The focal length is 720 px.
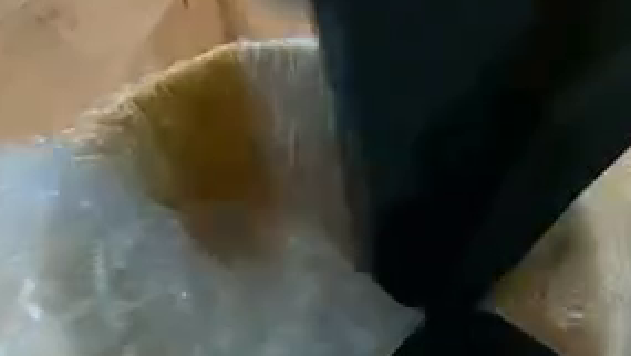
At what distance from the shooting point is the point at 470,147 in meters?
0.106

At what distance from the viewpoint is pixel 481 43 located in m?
0.091

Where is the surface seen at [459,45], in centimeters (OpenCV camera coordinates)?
(1.9, -1.7, 9.2)

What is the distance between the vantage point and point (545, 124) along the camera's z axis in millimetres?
101

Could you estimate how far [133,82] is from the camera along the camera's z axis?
0.251 meters

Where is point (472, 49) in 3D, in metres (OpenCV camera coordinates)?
(0.020, -0.017, 0.092)

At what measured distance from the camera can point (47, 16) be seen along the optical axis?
0.852 ft

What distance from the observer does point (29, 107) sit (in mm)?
236

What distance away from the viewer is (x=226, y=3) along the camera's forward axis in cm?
28.3

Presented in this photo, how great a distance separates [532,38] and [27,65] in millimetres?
199

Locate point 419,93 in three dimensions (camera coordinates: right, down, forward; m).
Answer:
(0.015, -0.012, 0.099)

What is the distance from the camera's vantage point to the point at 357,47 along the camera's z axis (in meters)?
0.094

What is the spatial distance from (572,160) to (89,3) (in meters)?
0.209

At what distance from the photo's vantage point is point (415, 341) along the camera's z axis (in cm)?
9.1
